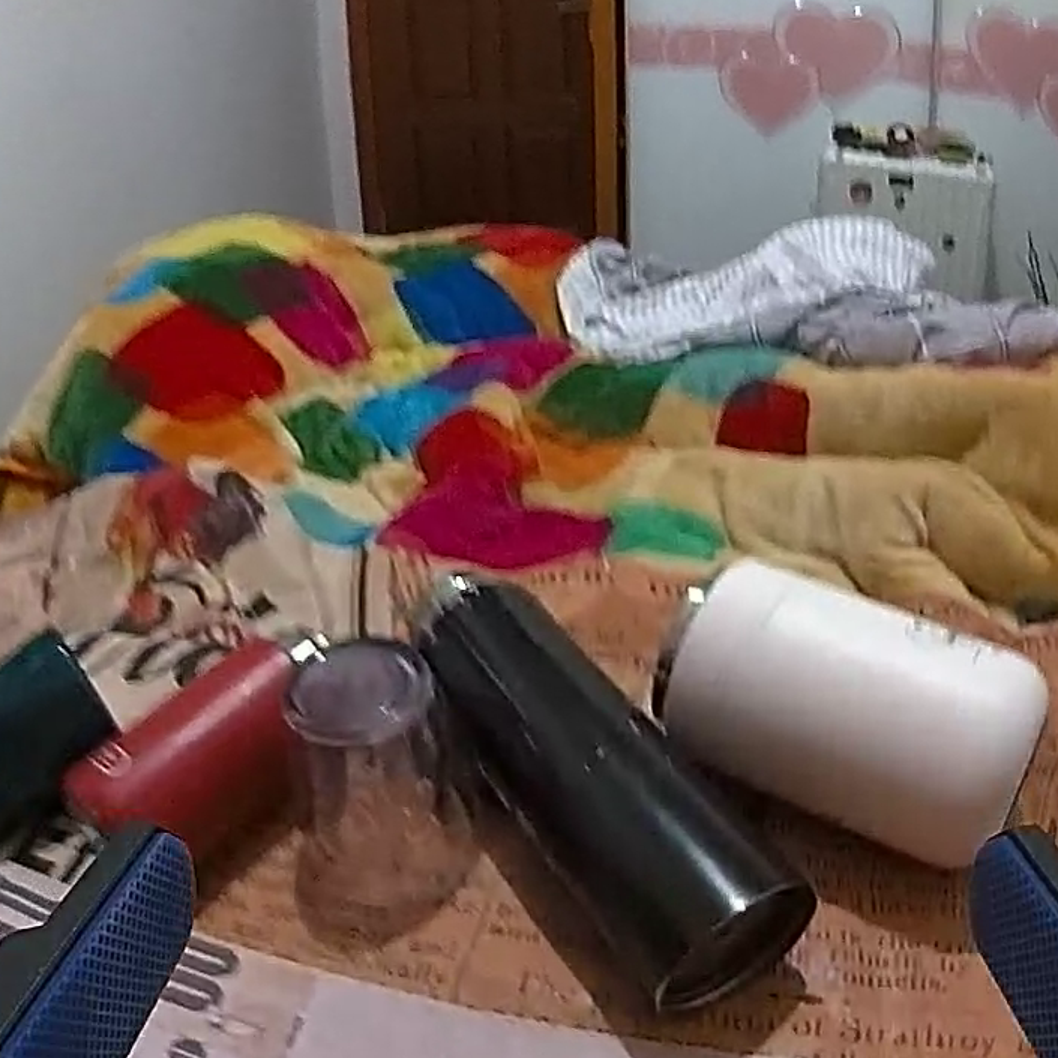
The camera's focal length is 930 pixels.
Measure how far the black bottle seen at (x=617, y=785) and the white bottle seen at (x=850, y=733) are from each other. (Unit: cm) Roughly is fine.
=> 8
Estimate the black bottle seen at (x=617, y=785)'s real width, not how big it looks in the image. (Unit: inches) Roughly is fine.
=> 2
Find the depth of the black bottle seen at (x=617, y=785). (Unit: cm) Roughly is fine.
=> 30
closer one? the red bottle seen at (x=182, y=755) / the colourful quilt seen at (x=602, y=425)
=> red bottle
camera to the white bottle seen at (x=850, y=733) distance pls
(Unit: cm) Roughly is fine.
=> 31
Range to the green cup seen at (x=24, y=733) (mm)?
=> 346
